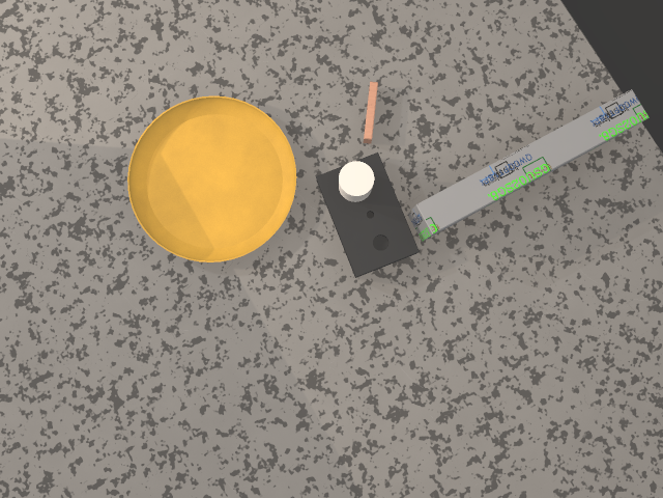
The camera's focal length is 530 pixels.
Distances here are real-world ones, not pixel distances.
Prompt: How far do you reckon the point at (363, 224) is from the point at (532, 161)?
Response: Around 0.144 m.

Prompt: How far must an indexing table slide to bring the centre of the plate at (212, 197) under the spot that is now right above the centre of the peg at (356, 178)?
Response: Around 0.124 m.

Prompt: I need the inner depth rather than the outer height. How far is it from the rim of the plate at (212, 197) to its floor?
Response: Around 0.010 m.

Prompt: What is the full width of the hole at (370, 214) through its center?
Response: Around 0.006 m.

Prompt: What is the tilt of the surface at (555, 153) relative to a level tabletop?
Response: Around 0 deg.

